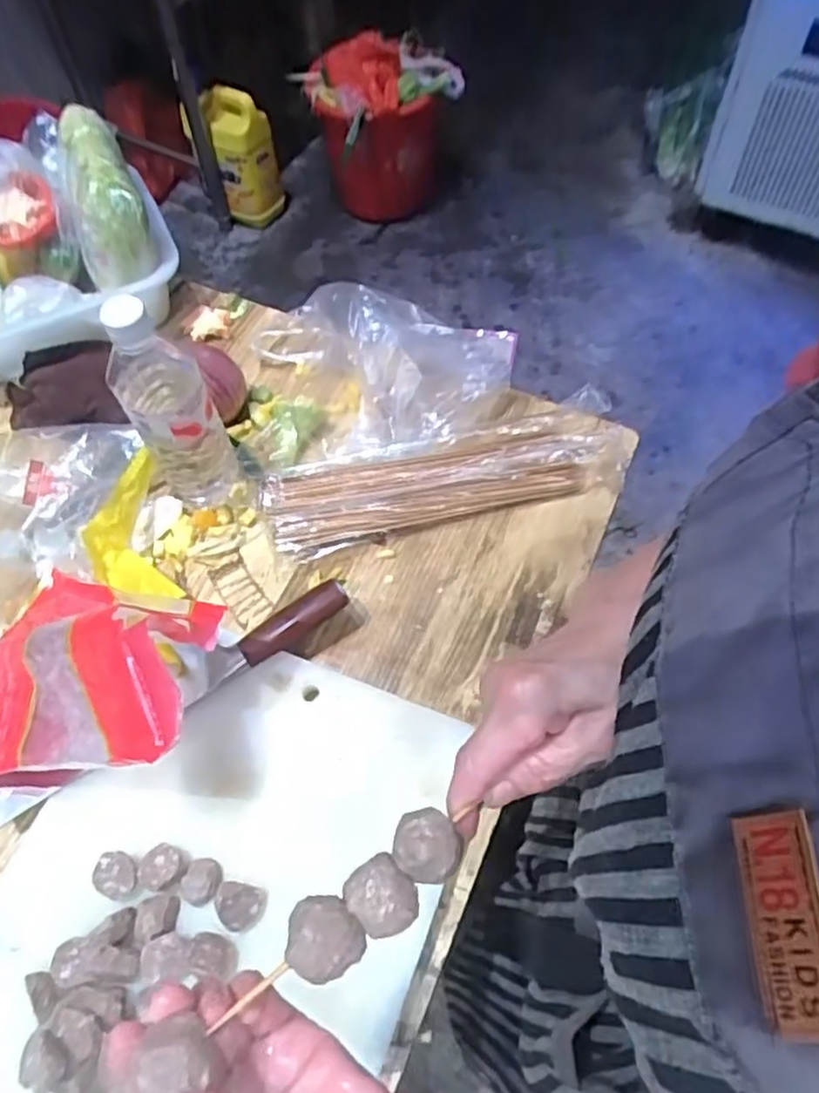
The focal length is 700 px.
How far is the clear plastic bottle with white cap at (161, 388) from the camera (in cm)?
56.1
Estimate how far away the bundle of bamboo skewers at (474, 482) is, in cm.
66.1
